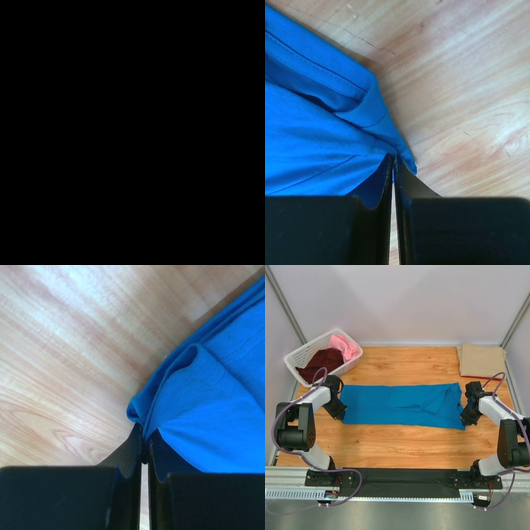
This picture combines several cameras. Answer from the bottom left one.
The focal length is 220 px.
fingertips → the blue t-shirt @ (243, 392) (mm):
66
